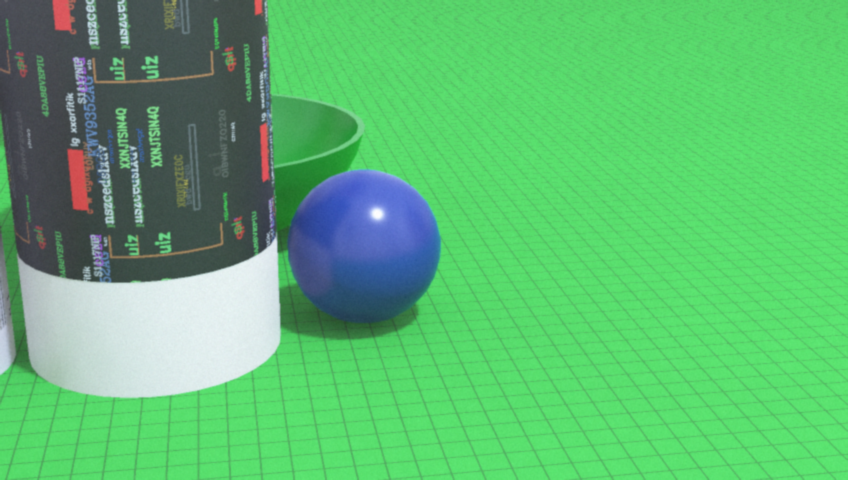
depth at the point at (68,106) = 35.2 centimetres
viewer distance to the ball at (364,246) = 40.9 centimetres
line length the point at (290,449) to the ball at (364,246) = 8.5 centimetres
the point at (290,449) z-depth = 35.2 centimetres
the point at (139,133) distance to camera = 35.5 centimetres
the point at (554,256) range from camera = 51.0 centimetres
